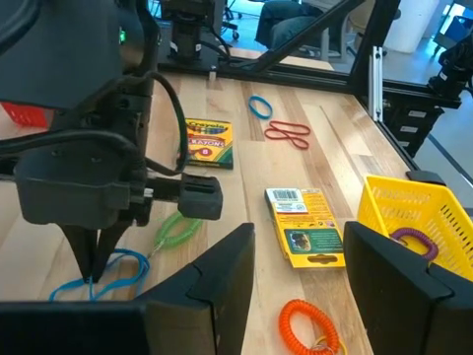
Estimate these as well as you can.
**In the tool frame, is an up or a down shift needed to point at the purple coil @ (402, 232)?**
Down.

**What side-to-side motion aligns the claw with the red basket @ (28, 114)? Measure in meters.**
0.311 m left.

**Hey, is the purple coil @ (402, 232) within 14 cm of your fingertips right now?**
No.

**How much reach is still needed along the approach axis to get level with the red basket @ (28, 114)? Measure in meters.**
0.291 m.

